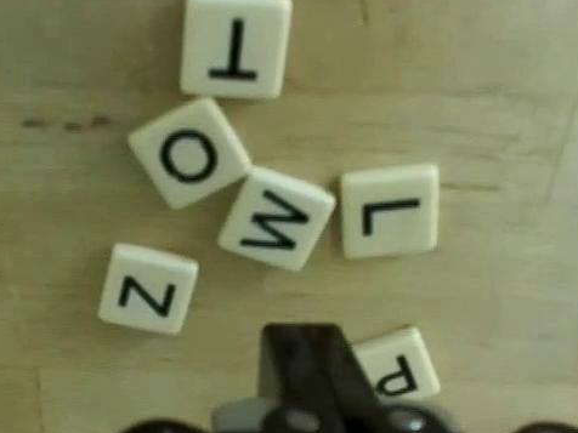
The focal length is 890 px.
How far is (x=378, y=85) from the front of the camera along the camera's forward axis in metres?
0.176

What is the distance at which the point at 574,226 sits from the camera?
0.196 m

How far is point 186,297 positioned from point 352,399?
0.062 metres

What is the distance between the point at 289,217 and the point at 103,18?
0.176ft

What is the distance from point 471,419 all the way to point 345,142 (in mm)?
81

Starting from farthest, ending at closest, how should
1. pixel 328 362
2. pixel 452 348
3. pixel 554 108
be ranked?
pixel 452 348
pixel 554 108
pixel 328 362

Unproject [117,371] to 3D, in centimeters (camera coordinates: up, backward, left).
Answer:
(-3.7, -20.4, 4.0)

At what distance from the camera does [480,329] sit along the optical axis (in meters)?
0.208

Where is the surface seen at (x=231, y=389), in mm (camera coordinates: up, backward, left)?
(-41, -210, 14)

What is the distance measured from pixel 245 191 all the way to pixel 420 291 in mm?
48

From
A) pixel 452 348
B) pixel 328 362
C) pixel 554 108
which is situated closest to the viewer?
pixel 328 362

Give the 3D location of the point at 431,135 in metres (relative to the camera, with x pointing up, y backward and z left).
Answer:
(0.015, -0.183, -0.027)

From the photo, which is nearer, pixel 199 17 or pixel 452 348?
pixel 199 17

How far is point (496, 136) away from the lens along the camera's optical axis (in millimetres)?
184

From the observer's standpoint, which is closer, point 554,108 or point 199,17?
point 199,17

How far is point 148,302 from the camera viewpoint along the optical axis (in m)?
0.190

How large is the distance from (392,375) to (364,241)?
0.040m

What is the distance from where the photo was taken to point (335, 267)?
19.6cm

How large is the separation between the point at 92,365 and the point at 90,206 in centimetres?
4.3

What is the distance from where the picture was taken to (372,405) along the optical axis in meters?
0.135

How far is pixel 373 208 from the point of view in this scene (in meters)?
0.184

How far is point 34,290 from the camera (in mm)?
191
